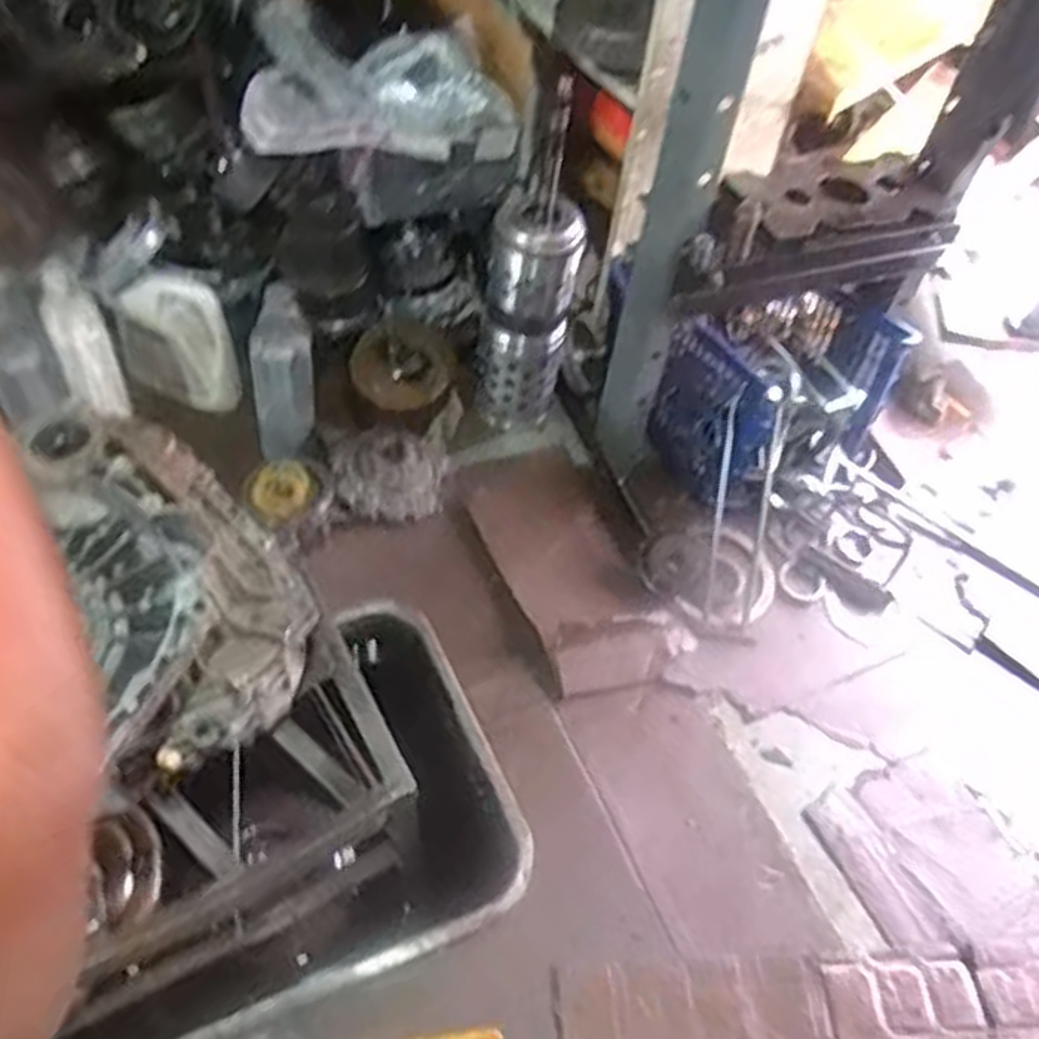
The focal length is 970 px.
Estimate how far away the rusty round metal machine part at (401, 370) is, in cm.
189.5
